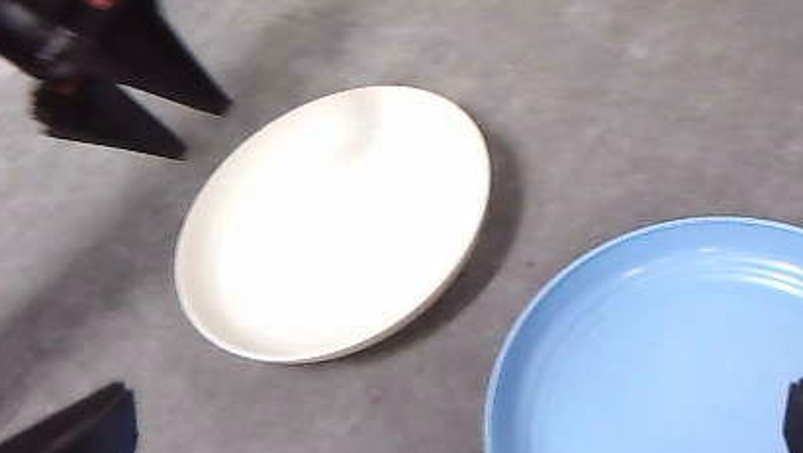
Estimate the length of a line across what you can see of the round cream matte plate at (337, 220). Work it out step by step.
Actual size ≈ 19.9 cm
Opposite edges: (180, 302), (487, 149)
Size in the image = √((487 - 180)² + (302 - 149)²) = 343 px
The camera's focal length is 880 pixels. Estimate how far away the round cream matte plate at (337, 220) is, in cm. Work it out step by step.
Depth = focal length · actual size / size in the image = 880 · 19.9 / 343 = 51.1 cm
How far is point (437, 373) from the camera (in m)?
0.457
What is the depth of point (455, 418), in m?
0.438
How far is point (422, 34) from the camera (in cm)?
63.8
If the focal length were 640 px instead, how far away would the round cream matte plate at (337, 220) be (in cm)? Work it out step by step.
Depth = focal length · actual size / size in the image = 640 · 19.9 / 343 = 37.1 cm
